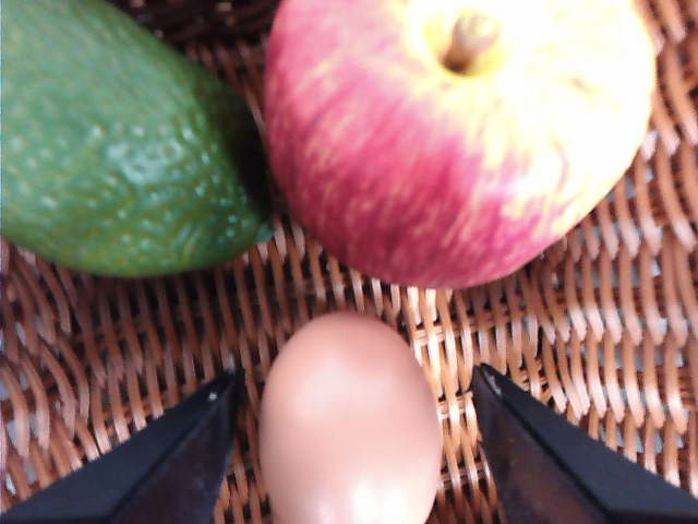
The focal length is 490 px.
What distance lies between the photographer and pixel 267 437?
0.110 metres

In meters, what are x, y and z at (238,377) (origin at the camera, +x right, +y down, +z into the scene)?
(-0.030, 0.028, 0.118)

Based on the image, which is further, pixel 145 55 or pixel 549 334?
pixel 549 334

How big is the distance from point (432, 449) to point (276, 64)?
86mm

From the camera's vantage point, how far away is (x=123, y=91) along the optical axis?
0.281ft

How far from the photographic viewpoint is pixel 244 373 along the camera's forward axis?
134 mm

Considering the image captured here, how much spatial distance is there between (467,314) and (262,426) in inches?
2.65

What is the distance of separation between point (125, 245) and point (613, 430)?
0.127 metres

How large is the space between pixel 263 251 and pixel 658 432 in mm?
111

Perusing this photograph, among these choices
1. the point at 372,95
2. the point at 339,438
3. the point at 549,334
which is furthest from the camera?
the point at 549,334

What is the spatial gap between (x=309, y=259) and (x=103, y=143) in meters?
0.064

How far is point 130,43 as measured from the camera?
0.088 meters

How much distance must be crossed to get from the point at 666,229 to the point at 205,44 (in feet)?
0.395

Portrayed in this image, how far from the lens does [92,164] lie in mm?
87

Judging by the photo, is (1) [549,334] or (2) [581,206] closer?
(2) [581,206]

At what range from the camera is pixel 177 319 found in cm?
13.8

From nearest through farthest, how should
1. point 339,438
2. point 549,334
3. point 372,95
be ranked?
point 372,95 → point 339,438 → point 549,334

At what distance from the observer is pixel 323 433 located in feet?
0.339

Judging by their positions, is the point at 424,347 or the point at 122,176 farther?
the point at 424,347

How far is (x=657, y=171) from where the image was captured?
10.9 centimetres

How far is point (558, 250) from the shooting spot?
13.5cm

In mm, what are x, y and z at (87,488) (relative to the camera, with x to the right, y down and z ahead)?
(-41, 34, 74)

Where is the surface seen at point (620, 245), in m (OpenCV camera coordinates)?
(0.062, -0.004, 0.121)
